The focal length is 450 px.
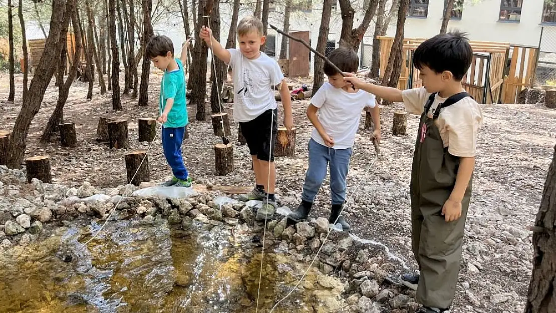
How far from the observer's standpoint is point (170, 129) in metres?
3.86

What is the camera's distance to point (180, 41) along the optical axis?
72.8ft

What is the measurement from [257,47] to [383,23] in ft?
47.7

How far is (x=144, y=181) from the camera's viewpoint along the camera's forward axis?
451 cm

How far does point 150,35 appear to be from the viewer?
8.38 m

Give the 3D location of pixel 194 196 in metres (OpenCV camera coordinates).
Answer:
(-0.72, 0.34, 3.87)

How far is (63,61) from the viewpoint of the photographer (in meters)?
7.36

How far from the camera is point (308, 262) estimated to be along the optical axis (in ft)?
10.3

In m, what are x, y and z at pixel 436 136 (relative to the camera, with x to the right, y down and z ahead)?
(0.74, -0.09, 2.10)

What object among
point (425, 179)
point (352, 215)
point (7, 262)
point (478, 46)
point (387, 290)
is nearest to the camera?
point (425, 179)

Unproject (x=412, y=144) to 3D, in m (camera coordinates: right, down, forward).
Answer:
(1.91, -0.16, 6.38)

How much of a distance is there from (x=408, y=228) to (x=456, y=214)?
1458 millimetres

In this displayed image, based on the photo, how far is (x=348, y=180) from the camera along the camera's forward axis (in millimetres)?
4684

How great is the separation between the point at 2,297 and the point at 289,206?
2093 millimetres

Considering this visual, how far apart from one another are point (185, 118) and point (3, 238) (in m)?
1.67

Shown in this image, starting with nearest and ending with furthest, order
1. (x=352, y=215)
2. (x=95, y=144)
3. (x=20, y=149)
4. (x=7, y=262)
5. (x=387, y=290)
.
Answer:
(x=387, y=290)
(x=7, y=262)
(x=352, y=215)
(x=20, y=149)
(x=95, y=144)

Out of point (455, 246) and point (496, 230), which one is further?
point (496, 230)

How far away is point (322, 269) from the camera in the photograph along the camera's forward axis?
3.05 metres

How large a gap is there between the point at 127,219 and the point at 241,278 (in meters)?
1.35

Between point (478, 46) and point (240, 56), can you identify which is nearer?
point (240, 56)

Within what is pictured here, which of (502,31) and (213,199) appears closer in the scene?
(213,199)

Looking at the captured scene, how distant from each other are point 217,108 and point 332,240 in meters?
4.52

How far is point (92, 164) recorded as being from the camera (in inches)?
213
